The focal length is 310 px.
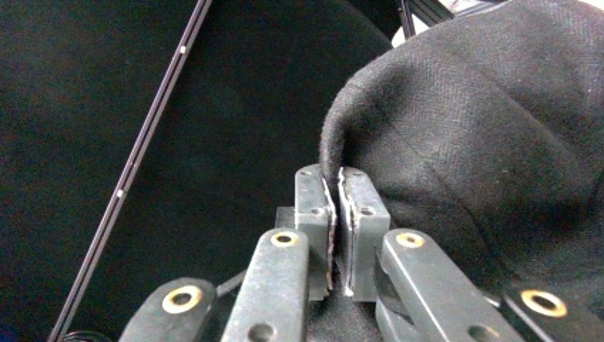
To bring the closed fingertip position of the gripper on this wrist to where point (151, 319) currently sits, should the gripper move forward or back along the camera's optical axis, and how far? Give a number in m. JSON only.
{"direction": "back", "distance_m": 0.061}

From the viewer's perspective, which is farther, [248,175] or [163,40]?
[248,175]

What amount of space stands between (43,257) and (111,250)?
195 millimetres

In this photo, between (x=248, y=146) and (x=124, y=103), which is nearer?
(x=124, y=103)

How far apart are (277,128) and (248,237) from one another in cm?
47.0

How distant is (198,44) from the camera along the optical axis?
1.095m

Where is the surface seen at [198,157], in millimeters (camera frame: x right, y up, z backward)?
(-387, 50, -1166)

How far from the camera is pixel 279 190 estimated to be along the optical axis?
1.325 meters

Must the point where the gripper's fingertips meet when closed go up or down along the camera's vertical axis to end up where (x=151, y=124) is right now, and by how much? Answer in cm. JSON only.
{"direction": "up", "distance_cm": 16.5}

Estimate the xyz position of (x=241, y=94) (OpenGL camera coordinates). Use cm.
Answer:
(-23.0, 29.1, -118.8)

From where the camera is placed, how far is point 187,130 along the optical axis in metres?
1.132

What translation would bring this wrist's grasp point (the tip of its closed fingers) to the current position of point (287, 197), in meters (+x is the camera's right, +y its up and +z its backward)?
(-0.071, -0.109, -1.230)

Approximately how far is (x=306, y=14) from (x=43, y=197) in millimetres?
1135

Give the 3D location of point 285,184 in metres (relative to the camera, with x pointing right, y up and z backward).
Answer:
(-0.068, -0.060, -1.329)

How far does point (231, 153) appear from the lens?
1.213m

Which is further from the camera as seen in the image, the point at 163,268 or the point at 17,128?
the point at 163,268

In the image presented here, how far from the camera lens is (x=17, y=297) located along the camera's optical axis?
101.4cm

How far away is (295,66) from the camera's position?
125.3 centimetres

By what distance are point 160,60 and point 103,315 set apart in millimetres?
949

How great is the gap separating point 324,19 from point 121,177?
3.208ft

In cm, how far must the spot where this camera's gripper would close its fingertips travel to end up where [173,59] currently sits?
111.3

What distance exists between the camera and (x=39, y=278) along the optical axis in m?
1.025

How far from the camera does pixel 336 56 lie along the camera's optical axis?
4.321ft

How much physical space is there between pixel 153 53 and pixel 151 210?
1.806ft

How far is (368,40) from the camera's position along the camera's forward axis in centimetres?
136.1
